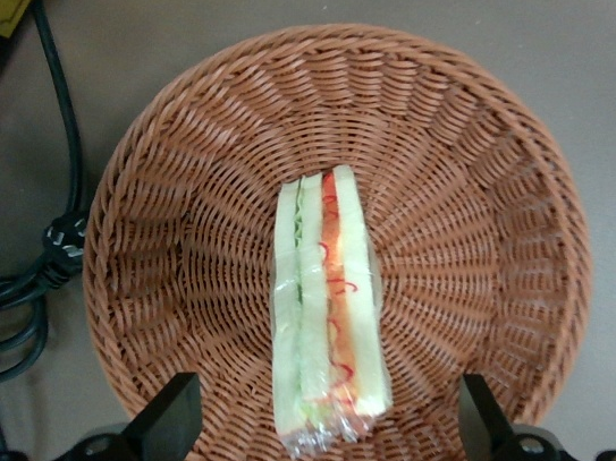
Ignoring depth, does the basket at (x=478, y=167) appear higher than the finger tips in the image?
Yes.

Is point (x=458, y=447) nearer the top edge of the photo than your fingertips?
No.

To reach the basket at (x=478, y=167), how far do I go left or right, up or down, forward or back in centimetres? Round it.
You'd move 9 centimetres right, 8 centimetres up and 13 centimetres forward.

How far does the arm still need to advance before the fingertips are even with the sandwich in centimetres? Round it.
Approximately 5 centimetres.

